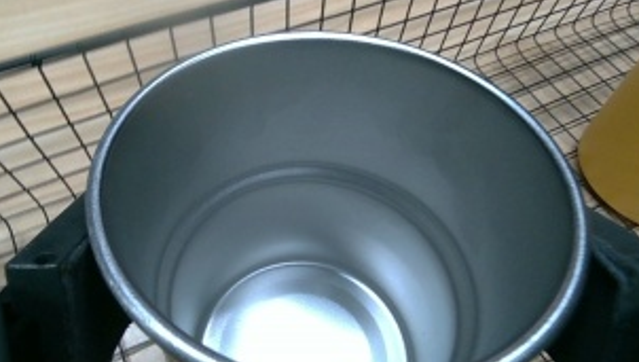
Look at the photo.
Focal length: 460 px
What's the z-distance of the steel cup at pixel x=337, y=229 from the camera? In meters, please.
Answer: Close to 0.121 meters.
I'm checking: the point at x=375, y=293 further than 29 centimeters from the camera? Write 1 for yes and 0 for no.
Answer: 0
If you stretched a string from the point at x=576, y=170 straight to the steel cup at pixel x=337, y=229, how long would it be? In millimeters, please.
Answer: About 140 millimeters apart.
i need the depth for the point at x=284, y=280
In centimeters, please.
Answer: Roughly 12.8 centimeters from the viewpoint.
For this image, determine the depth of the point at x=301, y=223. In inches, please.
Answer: It's roughly 4.7 inches from the lens.
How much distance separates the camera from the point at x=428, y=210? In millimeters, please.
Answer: Somewhere near 102 millimeters.
